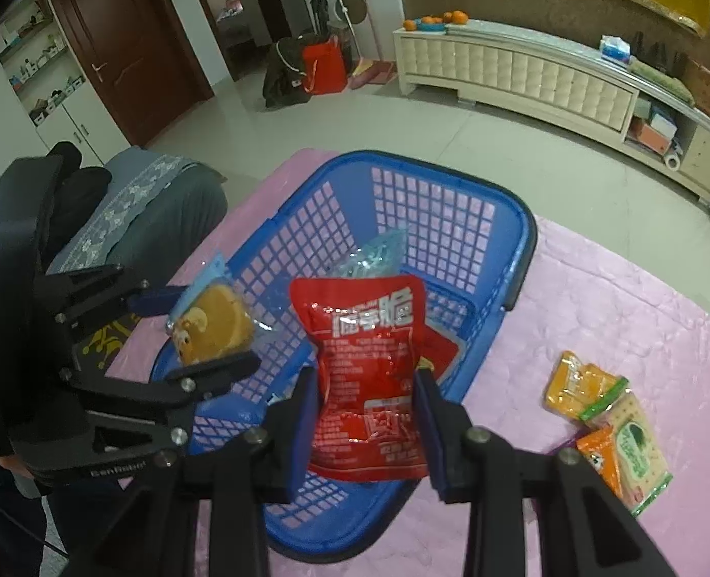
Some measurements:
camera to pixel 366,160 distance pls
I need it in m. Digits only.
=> 0.226
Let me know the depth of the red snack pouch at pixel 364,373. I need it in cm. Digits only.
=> 12.4
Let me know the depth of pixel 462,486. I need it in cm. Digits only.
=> 6.3
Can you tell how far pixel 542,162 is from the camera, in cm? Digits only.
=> 88.3
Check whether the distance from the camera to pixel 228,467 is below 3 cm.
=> no
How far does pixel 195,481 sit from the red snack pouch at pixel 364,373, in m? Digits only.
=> 0.079
